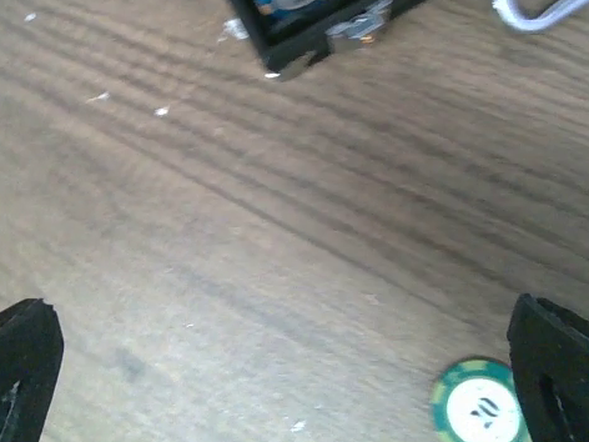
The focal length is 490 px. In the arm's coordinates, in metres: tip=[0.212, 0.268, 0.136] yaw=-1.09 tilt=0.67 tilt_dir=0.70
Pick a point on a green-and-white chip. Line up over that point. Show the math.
Green-and-white chip: pixel (479, 407)
Spot straight below the gripper: (332, 290)
Offset right in the picture ≈ 0.058 m
Offset up in the picture ≈ -0.045 m
Picture right, in the arm's axes = (cos(yaw), sin(yaw)) = (cos(-1.09), sin(-1.09)) = (0.462, -0.887)
Picture up, in the arm's axes = (-sin(yaw), cos(yaw)) = (0.887, 0.462)
Move = offset right * picture right + offset up * picture up = 0.058 * (0.462, -0.887) + (-0.045) * (0.887, 0.462) = (-0.013, -0.072) m
Target = tip + move = (0.212, 0.268) + (-0.013, -0.072) = (0.199, 0.196) m
Distance to move = sqrt((-0.013)^2 + (-0.072)^2) = 0.073 m
Lined up before moving (within 0.02 m)? 0.073 >= 0.02, so no
